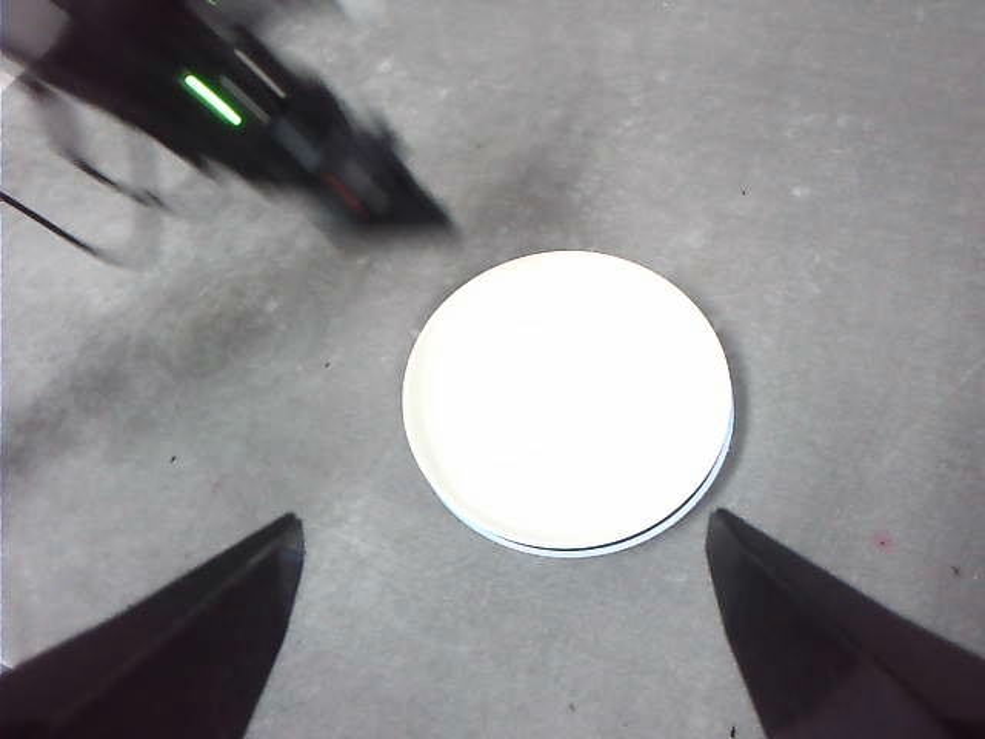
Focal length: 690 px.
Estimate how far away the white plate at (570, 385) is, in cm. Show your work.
Actual span: about 20.8 cm
Edges: (404, 403), (731, 403)
Span in the image = 731 - 404 = 327 px
Depth = focal length * actual span / span in the image = 690 * 20.8 / 327 = 43.9 cm
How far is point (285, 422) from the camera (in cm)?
48.3
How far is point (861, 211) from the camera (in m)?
0.508
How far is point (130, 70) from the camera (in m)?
0.307
